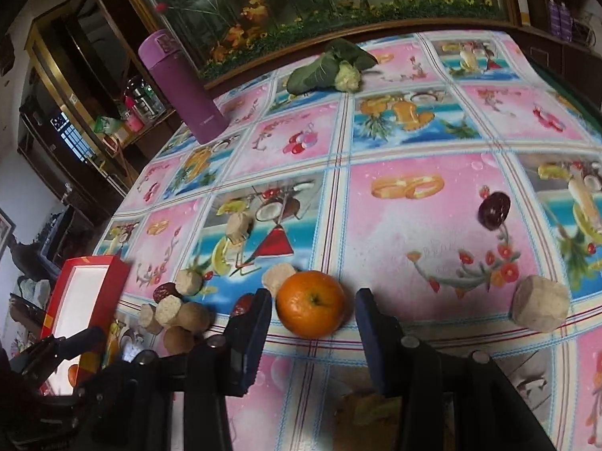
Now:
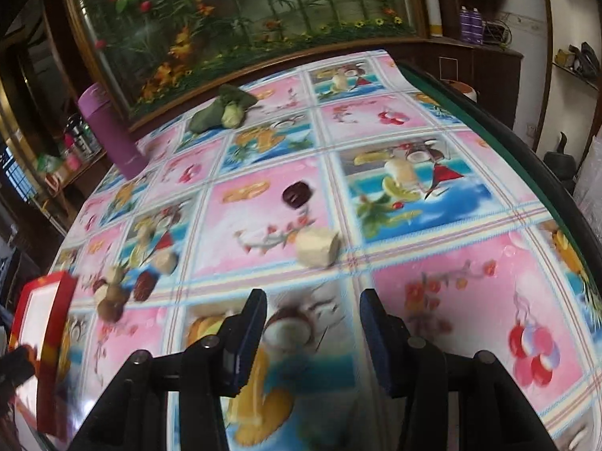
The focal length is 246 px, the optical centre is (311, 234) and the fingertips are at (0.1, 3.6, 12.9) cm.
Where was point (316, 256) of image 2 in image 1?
[548, 320]
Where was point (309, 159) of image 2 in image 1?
[484, 156]
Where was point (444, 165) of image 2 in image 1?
out of view
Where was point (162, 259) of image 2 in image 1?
[280, 275]
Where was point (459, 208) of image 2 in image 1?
out of view
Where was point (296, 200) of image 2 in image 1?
[501, 218]
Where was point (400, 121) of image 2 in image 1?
[558, 127]
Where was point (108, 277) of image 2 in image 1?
[179, 283]
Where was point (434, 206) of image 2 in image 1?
out of view
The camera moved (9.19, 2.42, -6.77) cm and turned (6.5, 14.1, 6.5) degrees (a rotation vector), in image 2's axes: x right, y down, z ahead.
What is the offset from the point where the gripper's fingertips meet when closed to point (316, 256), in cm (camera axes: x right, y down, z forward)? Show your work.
Match in image 1: (548, 320)
Lens distortion: too large to triangulate
Estimated depth ≈ 15.6 cm
Right of the camera = (x − centre x) × depth / focal length = (316 − 311) × 15.6 / 246 = 0.3 cm
Down from the camera = (y − centre y) × depth / focal length = (256 − 234) × 15.6 / 246 = 1.4 cm
Offset = (right, down, depth) − fingertips = (0.3, 1.4, 15.6) − (0.1, 3.6, 12.9) = (0.2, -2.2, 2.7) cm
Between the fingers? no
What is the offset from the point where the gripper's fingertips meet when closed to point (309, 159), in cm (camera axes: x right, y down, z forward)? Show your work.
Match in image 1: (484, 156)
Lens distortion: too large to triangulate
Estimated depth ≈ 25.7 cm
Right of the camera ≈ -0.3 cm
Down from the camera ≈ -8.1 cm
Offset = (right, down, depth) − fingertips = (-0.3, -8.1, 25.7) − (0.1, 3.6, 12.9) = (-0.4, -11.7, 12.8) cm
Between the fingers? no
